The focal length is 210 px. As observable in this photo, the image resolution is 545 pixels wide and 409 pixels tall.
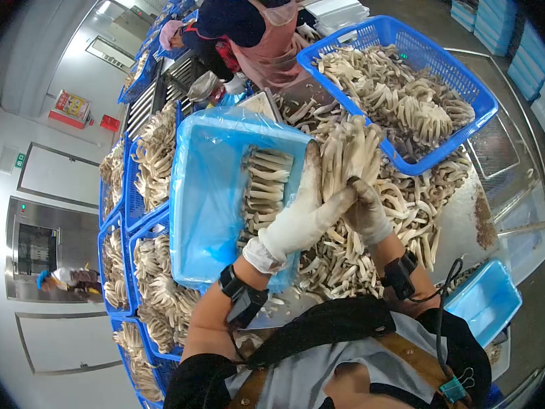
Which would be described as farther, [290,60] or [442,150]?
[290,60]

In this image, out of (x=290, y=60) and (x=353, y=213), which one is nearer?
(x=353, y=213)

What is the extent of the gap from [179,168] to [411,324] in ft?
1.699

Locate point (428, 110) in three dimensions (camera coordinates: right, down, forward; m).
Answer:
(0.411, -0.252, 0.398)

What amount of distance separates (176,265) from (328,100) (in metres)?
0.746

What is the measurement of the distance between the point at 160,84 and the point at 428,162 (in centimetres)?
201.3

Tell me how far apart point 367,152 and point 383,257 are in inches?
7.21

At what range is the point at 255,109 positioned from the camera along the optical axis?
70.1 centimetres

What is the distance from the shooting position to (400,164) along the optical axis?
409 millimetres

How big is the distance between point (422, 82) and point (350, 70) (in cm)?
26.8

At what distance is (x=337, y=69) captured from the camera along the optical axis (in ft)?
1.767

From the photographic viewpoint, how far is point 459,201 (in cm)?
44.9

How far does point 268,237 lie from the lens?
0.266 metres

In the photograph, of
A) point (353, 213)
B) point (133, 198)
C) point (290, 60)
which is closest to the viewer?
point (353, 213)

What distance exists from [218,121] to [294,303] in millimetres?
573

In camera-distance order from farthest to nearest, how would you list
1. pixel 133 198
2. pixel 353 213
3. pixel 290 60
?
1. pixel 133 198
2. pixel 290 60
3. pixel 353 213

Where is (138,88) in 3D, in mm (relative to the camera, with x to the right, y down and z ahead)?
(-1352, -1191, 1560)

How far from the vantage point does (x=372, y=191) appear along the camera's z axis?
0.968 ft

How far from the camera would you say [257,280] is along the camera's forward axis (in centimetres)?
28.2

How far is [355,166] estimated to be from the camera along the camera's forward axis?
28.7cm

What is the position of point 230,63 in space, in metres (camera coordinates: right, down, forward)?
(-0.240, -0.822, 1.002)

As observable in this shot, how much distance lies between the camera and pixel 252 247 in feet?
0.901

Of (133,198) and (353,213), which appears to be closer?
(353,213)
